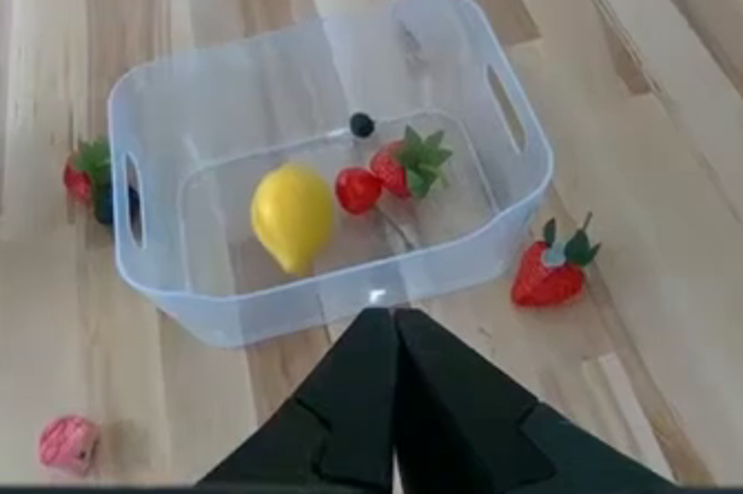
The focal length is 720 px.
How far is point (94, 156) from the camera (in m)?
0.410
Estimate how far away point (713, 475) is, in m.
0.304
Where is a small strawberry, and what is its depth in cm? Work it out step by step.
Position in the image: (89, 162)
Opposite edges: (86, 142), (86, 202)
Apparent span = 202 - 142 = 60 px
Physical span: about 3.4 cm
Depth = focal length * physical span / apparent span = 720 * 3.4 / 60 = 40.8 cm
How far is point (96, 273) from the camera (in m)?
0.399
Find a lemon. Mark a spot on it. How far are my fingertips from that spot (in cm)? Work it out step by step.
Where the fingertips would meet: pixel (405, 347), depth: about 11.0 cm
Lemon: pixel (291, 207), depth: about 34.9 cm
Ahead = object depth - fingertip depth = 34.9 - 11.0 = 23.9 cm
Right of the fingertips: about -3.3 cm
Down from the fingertips: about -2.6 cm
Total distance = sqrt(ahead^2 + right^2 + down^2) = sqrt(23.9^2 + (-3.3)^2 + (-2.6)^2) = 24.3 cm
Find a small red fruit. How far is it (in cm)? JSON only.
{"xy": [360, 184], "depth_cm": 38.6}
